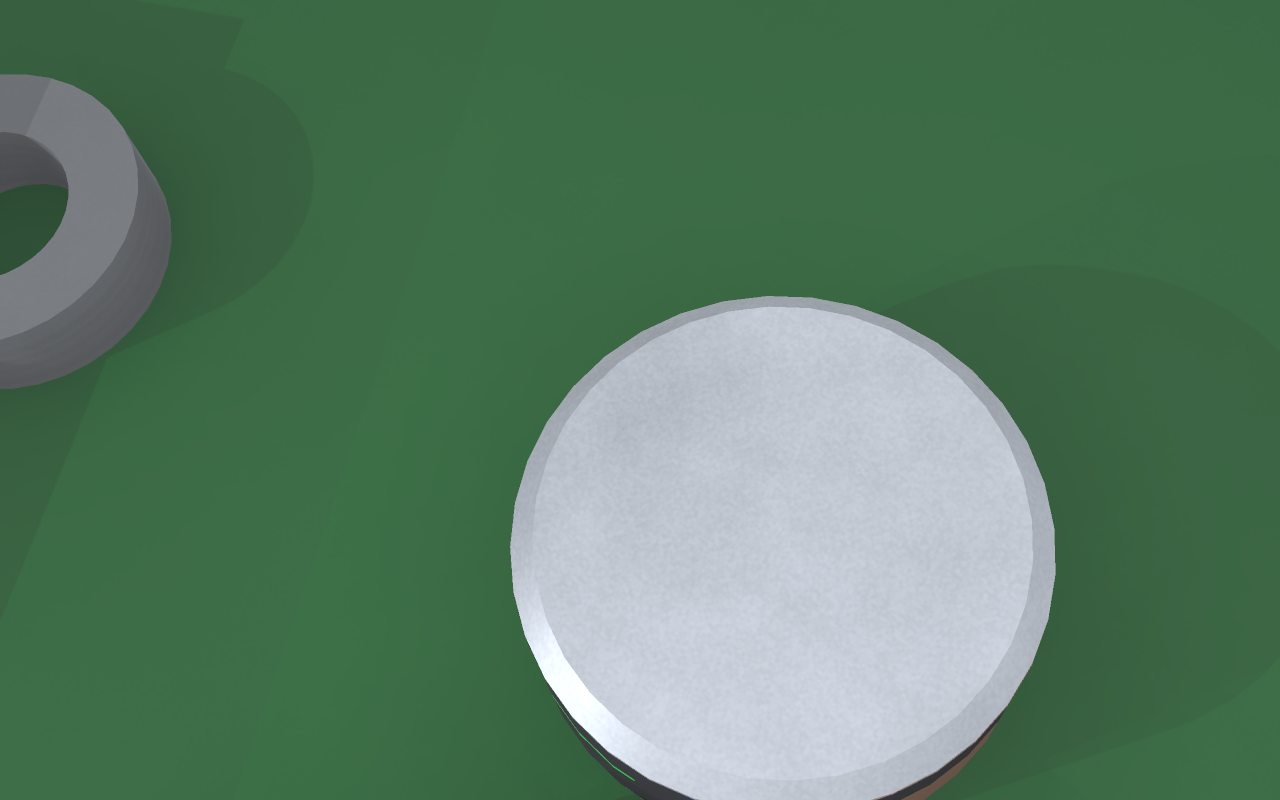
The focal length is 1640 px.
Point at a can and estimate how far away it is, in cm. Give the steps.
Pixel: (782, 557)
Edges: (510, 548), (1054, 548)
Size in pixels = 1054 − 510 = 544 px
True size ≈ 8.4 cm
Distance from the camera = focal length × true size ÷ size in pixels = 1640 × 8.4 ÷ 544 = 25.3 cm
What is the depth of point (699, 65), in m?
0.330
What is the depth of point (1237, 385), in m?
0.295
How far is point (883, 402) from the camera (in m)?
0.260
